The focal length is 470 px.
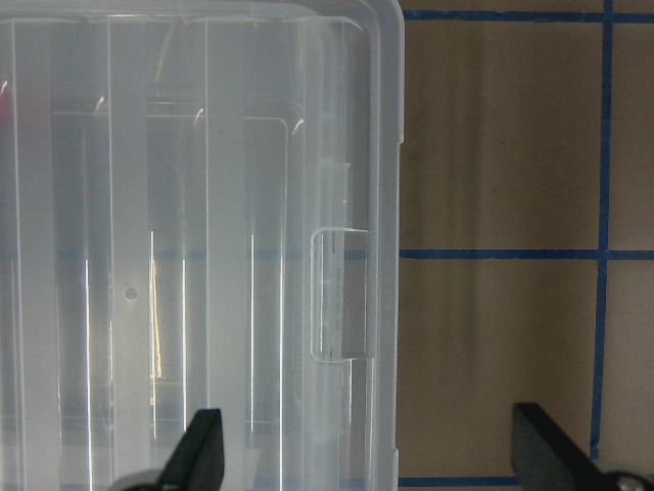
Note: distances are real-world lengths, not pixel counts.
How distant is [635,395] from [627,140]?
10.30 inches

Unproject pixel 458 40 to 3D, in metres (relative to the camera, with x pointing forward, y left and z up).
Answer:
(0.469, -0.129, 0.205)

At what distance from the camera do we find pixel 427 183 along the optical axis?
1.559ft

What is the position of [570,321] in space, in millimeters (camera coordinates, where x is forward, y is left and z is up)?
(485, -248, -76)

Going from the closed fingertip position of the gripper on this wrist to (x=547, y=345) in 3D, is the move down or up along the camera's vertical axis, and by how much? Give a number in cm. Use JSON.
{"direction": "down", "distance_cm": 4.3}

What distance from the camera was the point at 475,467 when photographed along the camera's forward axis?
490mm

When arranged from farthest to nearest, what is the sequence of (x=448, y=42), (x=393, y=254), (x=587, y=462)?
(x=448, y=42), (x=393, y=254), (x=587, y=462)

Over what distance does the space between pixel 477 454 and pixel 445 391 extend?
0.075 meters

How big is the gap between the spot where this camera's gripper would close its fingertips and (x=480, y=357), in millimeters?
359

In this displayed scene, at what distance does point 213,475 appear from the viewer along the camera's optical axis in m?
0.134

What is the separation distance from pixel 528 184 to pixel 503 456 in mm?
281

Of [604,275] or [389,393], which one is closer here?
[389,393]

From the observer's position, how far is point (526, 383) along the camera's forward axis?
48.7 centimetres

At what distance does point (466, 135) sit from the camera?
18.64 inches

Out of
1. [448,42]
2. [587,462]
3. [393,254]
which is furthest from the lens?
[448,42]

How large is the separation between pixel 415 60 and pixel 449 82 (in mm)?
40

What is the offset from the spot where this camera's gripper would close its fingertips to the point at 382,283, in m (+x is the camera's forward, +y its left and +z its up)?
(0.135, -0.022, 0.035)

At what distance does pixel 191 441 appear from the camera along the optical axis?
0.409ft

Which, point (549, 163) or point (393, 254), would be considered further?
point (549, 163)

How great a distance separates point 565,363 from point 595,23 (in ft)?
1.129

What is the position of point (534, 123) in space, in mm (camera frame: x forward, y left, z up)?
(474, -207, 124)

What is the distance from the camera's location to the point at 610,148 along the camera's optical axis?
0.476m

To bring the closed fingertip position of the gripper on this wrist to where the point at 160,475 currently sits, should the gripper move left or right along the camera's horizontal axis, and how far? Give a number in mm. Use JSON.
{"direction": "left", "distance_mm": 52}

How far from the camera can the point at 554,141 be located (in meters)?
0.475

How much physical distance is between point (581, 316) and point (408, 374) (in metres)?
0.188

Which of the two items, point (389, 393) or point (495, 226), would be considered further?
point (495, 226)

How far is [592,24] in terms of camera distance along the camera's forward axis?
18.51 inches
